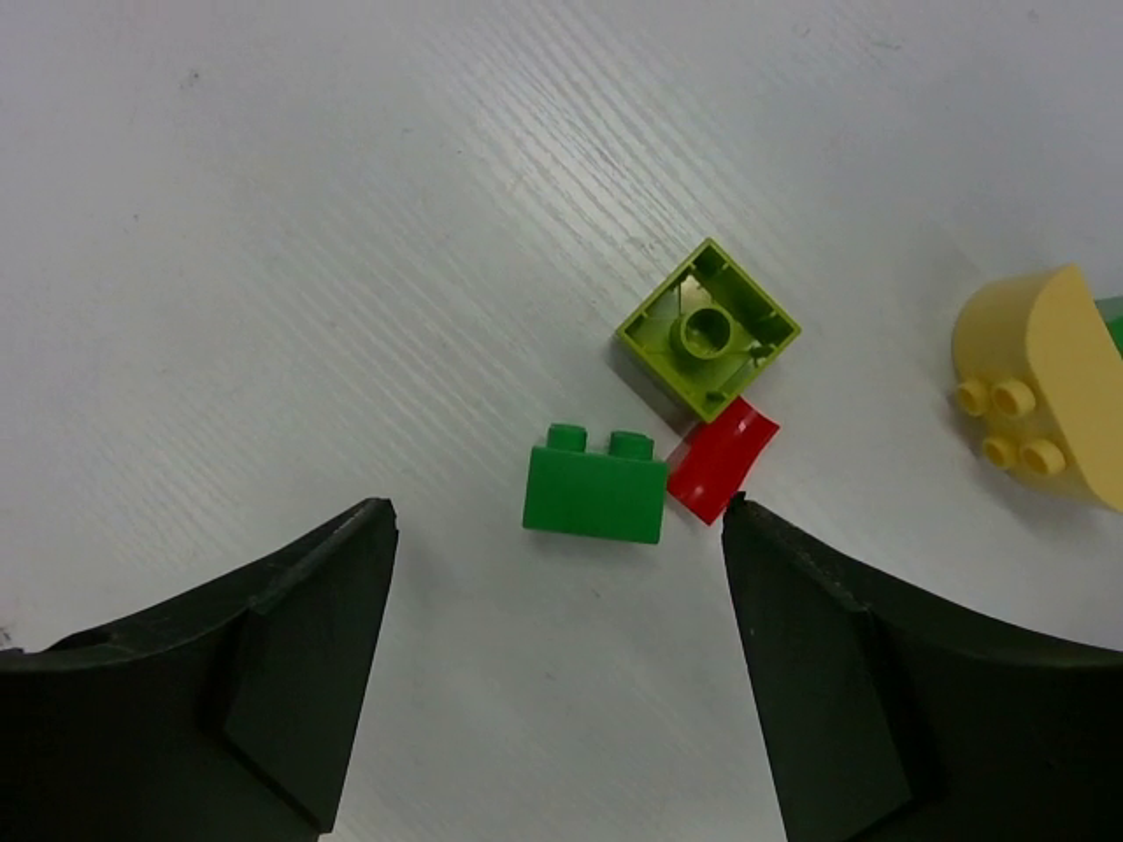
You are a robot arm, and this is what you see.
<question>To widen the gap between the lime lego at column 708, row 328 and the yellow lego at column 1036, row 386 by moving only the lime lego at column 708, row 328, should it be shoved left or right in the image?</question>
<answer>Left</answer>
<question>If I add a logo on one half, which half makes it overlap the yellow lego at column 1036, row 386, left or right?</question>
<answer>Right</answer>
